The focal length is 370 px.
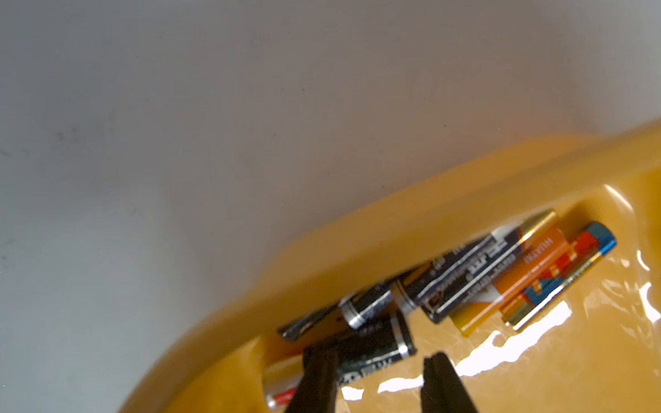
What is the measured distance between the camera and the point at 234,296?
0.135 metres

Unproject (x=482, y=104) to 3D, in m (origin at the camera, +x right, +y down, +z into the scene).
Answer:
(0.049, -0.031, 0.112)

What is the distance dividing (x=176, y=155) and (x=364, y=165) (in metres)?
0.058

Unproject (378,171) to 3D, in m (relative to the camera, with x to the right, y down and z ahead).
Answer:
(0.016, -0.011, 0.120)

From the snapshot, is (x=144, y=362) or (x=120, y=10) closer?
(x=120, y=10)

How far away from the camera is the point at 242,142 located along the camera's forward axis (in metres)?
0.121

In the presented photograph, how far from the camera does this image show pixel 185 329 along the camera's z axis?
13.9 cm

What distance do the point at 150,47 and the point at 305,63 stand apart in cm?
4.6

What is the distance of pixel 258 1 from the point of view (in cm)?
10.9

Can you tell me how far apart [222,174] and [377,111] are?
0.053 m

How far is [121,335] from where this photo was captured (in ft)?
0.463

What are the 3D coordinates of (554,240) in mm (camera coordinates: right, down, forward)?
(68, 10, 108)

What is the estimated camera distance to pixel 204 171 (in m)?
0.124

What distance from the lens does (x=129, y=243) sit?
13.2 cm

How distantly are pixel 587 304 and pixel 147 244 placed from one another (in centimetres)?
14.8

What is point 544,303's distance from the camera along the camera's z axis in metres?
0.115

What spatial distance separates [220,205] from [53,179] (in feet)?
0.165

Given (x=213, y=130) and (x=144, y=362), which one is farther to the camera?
(x=144, y=362)

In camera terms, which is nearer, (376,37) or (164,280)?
(376,37)

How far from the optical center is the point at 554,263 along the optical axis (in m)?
0.110

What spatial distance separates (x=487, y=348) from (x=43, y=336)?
0.484 ft
